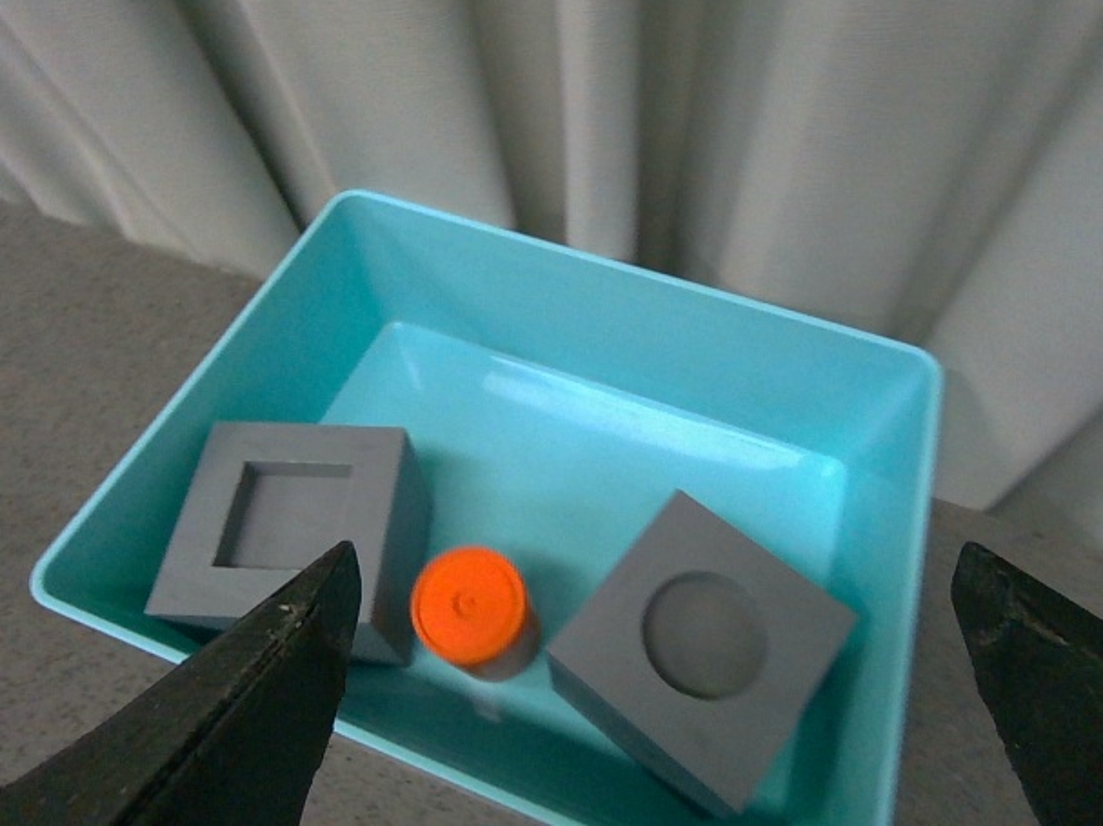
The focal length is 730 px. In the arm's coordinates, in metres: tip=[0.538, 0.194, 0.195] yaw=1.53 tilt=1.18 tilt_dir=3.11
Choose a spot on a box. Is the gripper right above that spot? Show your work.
Box: at (567, 389)
Going straight down, the gripper lands at: (605, 821)
Gap right in the picture: about -0.021 m
Gap up in the picture: about 0.227 m
Picture right, in the arm's axes = (cos(yaw), sin(yaw)) = (cos(1.53), sin(1.53)) = (0.041, 0.999)
Picture up, in the arm's axes = (-sin(yaw), cos(yaw)) = (-0.999, 0.041)
Move = gap right * picture right + gap up * picture up = -0.021 * (0.041, 0.999) + 0.227 * (-0.999, 0.041) = (-0.228, -0.012) m
Goal = tip + move = (0.538, 0.194) + (-0.228, -0.012) = (0.310, 0.182) m
Length of the move = sqrt((-0.228)^2 + (-0.012)^2) = 0.228 m
Lined up (within 0.02 m)? 0.228 >= 0.02, so no
